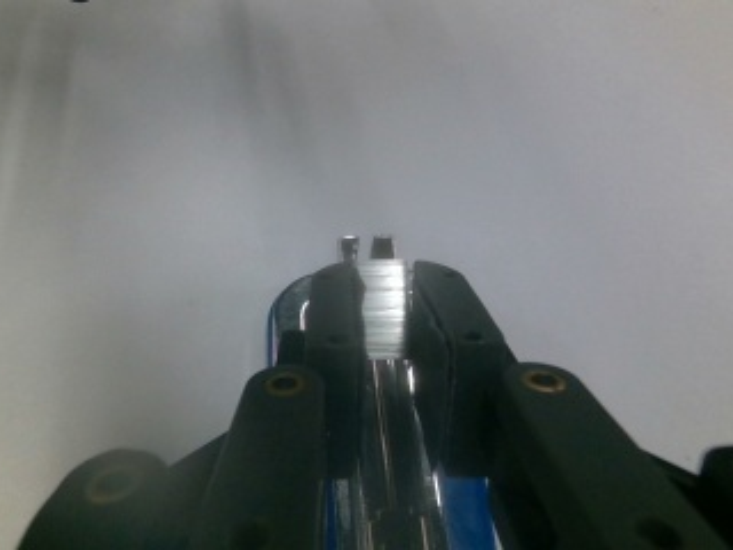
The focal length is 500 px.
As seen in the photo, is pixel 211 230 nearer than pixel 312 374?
No

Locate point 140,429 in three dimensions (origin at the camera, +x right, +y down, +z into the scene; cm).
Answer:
(-6.5, 4.5, 14.0)

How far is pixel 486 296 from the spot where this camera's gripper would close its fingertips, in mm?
69

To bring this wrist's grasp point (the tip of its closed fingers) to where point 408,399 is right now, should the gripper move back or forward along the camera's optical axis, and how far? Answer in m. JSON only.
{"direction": "back", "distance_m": 0.022}

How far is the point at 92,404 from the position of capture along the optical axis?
142mm

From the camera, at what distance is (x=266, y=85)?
0.218 m

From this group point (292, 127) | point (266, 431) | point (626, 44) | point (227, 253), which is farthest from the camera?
point (626, 44)

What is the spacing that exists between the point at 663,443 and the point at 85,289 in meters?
0.185

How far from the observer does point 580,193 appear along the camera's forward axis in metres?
0.196

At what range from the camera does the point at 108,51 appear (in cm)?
22.4

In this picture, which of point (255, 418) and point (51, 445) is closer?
point (255, 418)

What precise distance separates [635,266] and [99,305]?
0.604 ft

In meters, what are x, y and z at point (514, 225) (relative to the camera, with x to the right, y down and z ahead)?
(0.054, -0.018, 0.186)

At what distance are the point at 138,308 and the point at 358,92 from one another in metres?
0.130

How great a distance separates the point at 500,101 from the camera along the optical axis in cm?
22.1

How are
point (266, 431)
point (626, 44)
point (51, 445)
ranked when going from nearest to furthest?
point (266, 431), point (51, 445), point (626, 44)

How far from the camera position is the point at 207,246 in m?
0.173

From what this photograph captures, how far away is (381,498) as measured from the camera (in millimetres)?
84

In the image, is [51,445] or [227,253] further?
[227,253]

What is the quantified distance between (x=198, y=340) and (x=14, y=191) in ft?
0.323

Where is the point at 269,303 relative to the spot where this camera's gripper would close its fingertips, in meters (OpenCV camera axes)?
(-0.035, 0.003, 0.051)

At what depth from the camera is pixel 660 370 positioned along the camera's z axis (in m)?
0.161

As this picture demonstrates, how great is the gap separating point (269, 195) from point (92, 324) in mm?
75

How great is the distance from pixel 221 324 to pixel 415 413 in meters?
0.089

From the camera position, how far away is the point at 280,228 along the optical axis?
0.179 meters

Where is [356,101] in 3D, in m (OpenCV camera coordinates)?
(-0.005, -0.075, 0.215)

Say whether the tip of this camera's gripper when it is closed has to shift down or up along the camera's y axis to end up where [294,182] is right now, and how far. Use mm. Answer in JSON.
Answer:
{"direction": "up", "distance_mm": 42}
